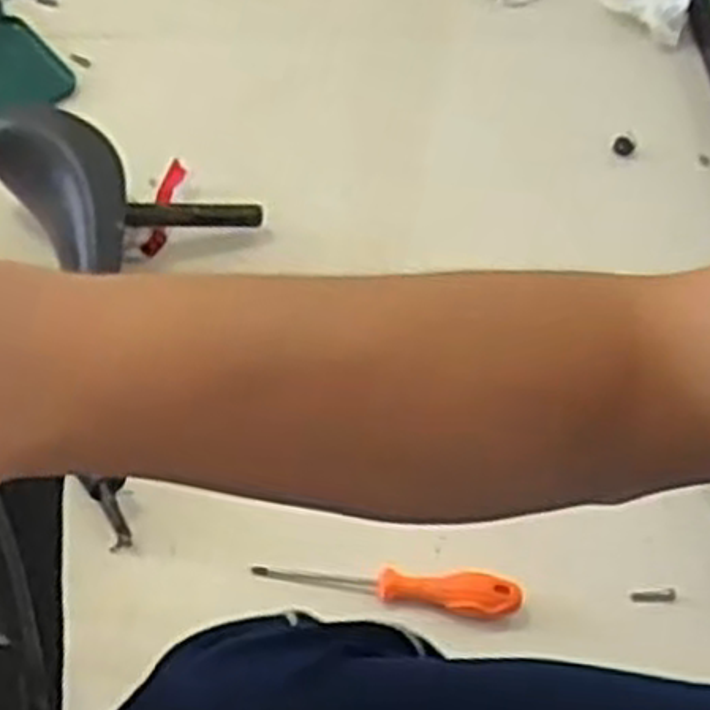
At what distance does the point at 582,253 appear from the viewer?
1216 millimetres

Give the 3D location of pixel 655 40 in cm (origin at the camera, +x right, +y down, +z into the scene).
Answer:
(31.5, -33.0, 129.3)

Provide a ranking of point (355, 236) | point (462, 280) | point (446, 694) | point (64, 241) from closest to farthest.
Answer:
point (462, 280)
point (446, 694)
point (64, 241)
point (355, 236)

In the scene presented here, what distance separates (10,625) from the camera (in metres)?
0.38

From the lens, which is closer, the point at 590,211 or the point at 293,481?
the point at 293,481

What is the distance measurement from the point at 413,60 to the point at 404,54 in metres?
0.01

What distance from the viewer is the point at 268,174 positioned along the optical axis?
3.695 ft

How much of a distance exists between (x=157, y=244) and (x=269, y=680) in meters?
0.76

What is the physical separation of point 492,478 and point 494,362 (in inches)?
1.51

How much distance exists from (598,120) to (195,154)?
0.41 m

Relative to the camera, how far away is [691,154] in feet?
3.93

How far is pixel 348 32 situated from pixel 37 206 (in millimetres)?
413

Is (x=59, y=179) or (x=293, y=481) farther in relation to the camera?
(x=59, y=179)

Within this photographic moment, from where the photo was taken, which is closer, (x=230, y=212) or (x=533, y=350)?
(x=533, y=350)

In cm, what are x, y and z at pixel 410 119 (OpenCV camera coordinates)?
(5.4, -23.4, 120.0)

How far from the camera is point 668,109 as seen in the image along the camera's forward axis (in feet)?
4.01

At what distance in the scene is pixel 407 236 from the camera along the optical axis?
113.8 cm

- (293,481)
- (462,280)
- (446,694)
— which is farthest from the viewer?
(446,694)

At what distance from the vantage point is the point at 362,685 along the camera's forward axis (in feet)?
1.16

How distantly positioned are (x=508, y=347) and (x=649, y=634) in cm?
65.3

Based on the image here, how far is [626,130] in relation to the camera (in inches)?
47.57

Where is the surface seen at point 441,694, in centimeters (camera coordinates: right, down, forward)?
(2.8, 11.1, 37.6)

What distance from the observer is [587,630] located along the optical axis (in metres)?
0.91
